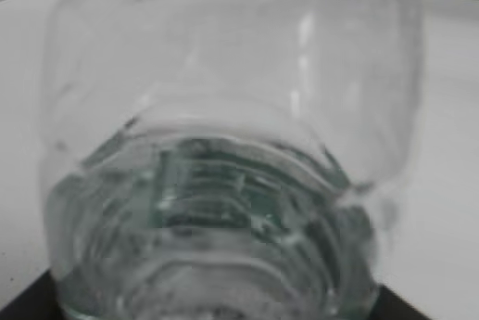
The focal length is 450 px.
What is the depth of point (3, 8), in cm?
47.1
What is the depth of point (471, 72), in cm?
35.9
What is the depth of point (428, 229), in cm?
20.3
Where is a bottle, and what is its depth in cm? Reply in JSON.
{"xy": [232, 75], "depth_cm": 35.0}
